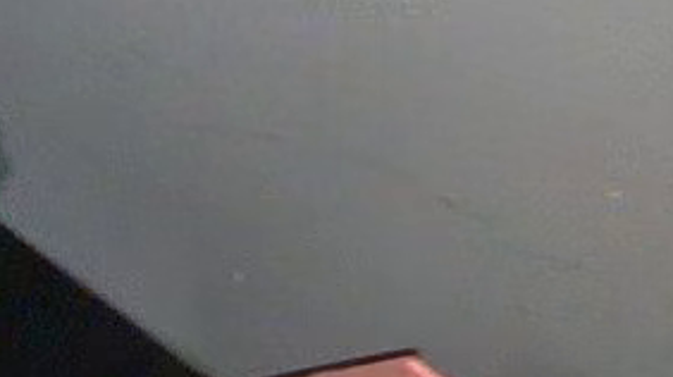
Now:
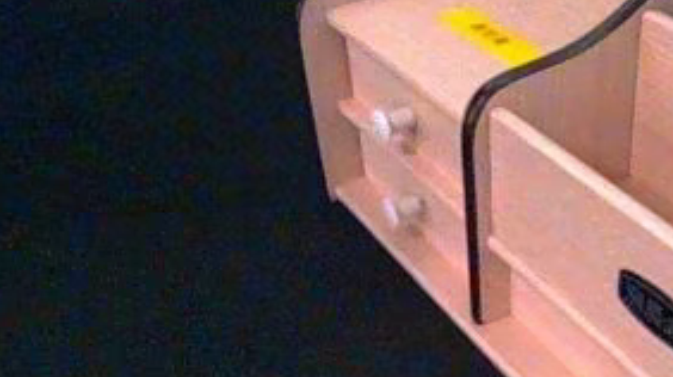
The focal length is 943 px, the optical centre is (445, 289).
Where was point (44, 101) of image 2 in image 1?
out of view
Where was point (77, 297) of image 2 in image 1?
out of view
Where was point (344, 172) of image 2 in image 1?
out of view
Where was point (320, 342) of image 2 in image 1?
out of view
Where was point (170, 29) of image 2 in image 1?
out of view
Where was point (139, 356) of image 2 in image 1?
out of view
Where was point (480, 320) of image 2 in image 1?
out of view
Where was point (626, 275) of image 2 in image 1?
out of view
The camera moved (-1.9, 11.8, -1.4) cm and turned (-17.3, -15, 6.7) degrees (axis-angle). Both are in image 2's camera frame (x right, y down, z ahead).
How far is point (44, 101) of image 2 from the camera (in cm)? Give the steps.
Same point in image 1: out of view, so can't triangulate
Depth ~ 48.8 cm
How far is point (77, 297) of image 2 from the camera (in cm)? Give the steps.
Same point in image 1: out of view, so can't triangulate
Depth ~ 36.5 cm
